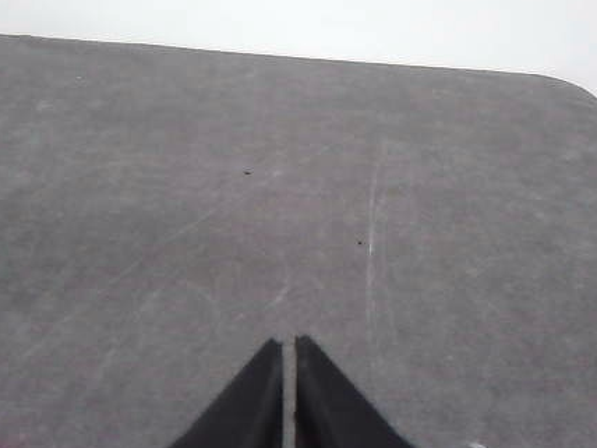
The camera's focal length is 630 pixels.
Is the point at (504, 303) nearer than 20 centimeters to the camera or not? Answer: No
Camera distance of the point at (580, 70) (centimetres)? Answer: ~71.4 centimeters
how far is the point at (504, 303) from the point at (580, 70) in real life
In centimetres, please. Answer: ~46.7 centimeters
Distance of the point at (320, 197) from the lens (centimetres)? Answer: ~43.6 centimeters
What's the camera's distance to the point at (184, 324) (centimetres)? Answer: ~31.2 centimeters
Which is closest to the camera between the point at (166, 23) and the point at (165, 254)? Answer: The point at (165, 254)
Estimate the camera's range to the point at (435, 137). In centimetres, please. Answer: ~54.6 centimeters
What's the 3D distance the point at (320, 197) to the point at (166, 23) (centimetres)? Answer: ~34.9 centimeters
